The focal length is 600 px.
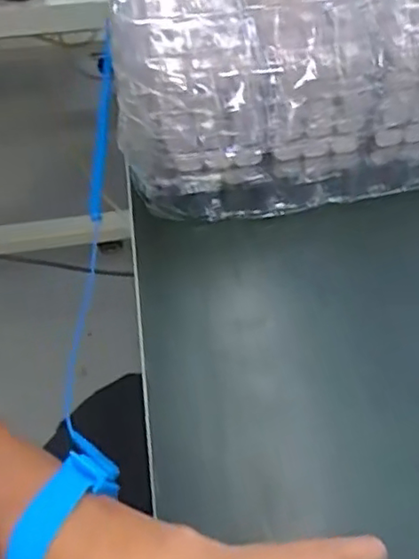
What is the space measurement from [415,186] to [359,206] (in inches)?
1.95

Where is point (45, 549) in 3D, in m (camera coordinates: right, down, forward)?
(-0.071, 0.118, 0.290)

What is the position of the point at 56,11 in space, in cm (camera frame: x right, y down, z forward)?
(-18.9, -33.7, 74.4)

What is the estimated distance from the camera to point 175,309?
1.439 feet

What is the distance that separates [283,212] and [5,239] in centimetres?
88.1

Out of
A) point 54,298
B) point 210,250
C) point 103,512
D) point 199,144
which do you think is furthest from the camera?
point 54,298

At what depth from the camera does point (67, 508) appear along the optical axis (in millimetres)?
304

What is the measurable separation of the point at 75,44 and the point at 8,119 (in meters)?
0.397

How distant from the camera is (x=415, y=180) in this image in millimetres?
452

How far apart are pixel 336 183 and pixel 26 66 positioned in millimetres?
1250

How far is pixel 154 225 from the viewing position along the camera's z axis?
46.9 centimetres

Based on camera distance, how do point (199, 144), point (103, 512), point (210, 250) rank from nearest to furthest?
point (103, 512), point (199, 144), point (210, 250)

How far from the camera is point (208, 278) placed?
44.6 cm

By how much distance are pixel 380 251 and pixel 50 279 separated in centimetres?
87.6

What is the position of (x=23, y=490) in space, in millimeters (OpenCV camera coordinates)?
(-91, 103, 325)

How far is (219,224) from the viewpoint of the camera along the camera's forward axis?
0.461 metres

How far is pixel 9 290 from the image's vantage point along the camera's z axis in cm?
123.1

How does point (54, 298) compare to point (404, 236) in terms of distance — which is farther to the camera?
point (54, 298)

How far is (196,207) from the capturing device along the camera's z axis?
0.454 m

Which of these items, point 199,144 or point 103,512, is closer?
point 103,512

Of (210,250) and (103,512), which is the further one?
(210,250)

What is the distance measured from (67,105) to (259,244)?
1.267 meters

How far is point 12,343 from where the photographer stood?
1.249m
